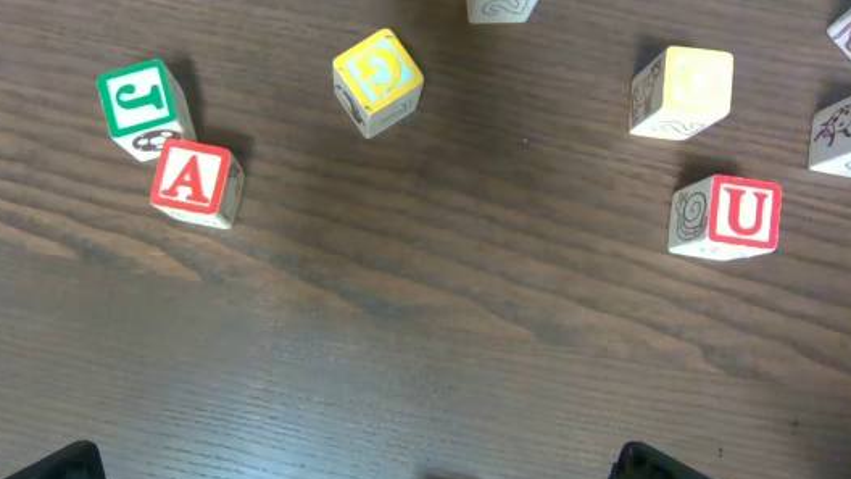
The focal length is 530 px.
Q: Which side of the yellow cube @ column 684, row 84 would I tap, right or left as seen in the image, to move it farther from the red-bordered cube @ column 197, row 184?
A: Left
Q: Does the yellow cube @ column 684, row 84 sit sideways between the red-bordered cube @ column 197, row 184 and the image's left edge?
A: No
